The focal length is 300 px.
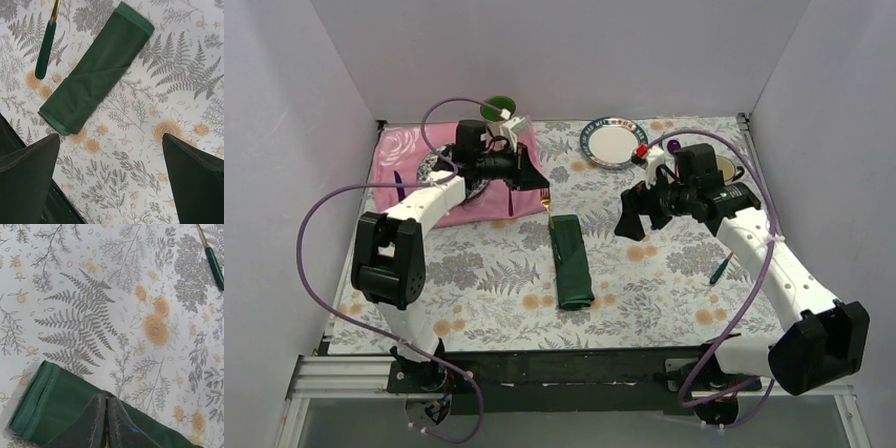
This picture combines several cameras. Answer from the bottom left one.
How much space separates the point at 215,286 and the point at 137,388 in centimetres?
27.4

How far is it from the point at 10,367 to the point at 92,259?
0.598 ft

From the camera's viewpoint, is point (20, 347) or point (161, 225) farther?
point (161, 225)

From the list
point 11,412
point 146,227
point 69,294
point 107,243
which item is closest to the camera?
point 11,412

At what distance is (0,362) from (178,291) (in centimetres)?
29.6

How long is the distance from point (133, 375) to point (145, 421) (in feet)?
0.213

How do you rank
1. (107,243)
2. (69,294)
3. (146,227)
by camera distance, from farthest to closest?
(146,227)
(107,243)
(69,294)

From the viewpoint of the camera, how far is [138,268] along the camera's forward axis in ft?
1.451

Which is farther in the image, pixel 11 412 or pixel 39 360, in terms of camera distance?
pixel 39 360

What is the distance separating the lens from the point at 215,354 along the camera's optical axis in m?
0.482

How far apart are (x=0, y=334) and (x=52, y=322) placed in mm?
60

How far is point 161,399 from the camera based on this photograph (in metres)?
0.387

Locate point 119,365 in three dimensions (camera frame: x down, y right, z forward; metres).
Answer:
(0.036, 0.009, 0.367)

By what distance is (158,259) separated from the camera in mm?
475

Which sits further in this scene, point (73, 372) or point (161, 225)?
point (161, 225)

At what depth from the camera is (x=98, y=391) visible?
321 millimetres

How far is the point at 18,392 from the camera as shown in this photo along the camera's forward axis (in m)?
0.288

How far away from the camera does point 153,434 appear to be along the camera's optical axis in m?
0.328

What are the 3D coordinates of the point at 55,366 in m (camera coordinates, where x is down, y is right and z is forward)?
(0.030, -0.056, 0.297)

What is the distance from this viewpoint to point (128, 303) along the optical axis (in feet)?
1.341

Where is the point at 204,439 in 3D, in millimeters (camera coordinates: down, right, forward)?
(143, 128, 408)

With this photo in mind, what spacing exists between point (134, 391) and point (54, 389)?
0.117m

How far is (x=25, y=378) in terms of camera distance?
11.67 inches
